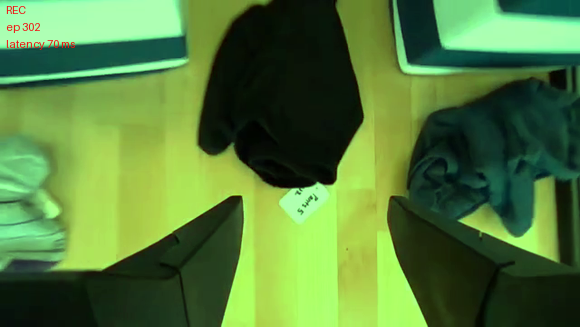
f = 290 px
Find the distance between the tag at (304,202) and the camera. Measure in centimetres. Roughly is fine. 34
